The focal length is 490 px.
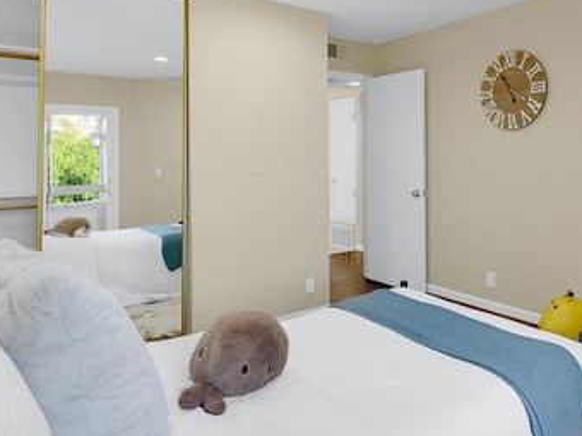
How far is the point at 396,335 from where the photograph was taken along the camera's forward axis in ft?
6.69

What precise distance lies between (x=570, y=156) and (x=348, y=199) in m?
3.86

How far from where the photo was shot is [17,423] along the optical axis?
955mm

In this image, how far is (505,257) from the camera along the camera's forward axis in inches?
149

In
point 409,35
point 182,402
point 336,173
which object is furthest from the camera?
point 336,173

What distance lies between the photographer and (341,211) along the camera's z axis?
277 inches

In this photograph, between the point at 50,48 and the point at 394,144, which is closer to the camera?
the point at 50,48

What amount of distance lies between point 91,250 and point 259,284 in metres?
1.12

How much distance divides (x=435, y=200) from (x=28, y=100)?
3.20 metres

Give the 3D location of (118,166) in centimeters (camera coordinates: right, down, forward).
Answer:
(-107, -35, 341)

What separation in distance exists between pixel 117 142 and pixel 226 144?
0.68 meters

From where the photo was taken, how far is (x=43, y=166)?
3.20 m

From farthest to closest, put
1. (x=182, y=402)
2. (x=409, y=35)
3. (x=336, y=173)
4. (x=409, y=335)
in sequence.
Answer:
(x=336, y=173) > (x=409, y=35) > (x=409, y=335) > (x=182, y=402)

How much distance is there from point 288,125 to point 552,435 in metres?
2.82

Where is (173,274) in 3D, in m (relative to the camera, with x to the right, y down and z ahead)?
(-0.75, 0.36, 3.56)

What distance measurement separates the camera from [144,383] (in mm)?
1315

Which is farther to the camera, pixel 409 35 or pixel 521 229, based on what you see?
pixel 409 35

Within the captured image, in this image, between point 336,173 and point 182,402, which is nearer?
point 182,402

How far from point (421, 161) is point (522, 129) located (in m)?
1.10

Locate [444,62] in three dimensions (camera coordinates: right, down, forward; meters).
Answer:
(1.40, -1.43, 4.17)

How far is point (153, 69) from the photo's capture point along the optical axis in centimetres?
341

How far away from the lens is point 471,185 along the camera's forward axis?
13.3ft

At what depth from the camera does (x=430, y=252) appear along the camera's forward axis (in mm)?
4559
